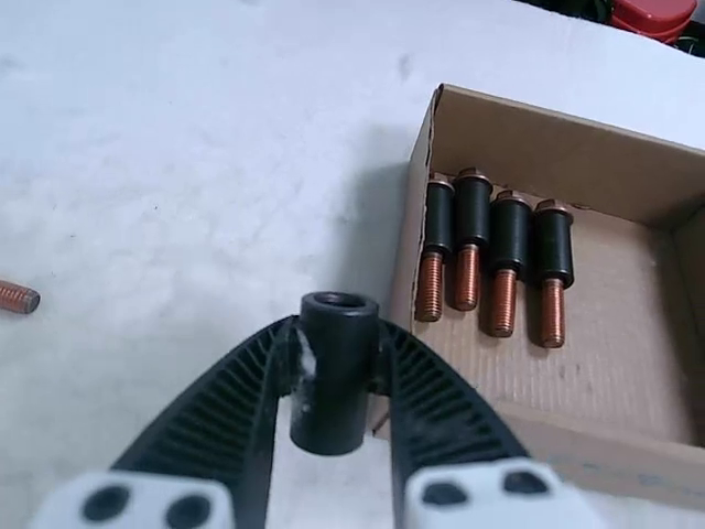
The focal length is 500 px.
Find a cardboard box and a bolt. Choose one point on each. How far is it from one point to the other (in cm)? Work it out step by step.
Cardboard box: pixel (608, 407), depth ≈ 20.8 cm
Bolt: pixel (474, 187), depth ≈ 24.4 cm
Offset across the image ≈ 10.8 cm
Depth offset = 24.4 - 20.8 = 3.6 cm
Total distance = √(offset across the image² + depth offset²) = √(10.8² + 3.6²) = 11.4 cm
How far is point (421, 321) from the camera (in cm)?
21.5
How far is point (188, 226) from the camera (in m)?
0.229
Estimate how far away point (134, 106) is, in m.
0.270
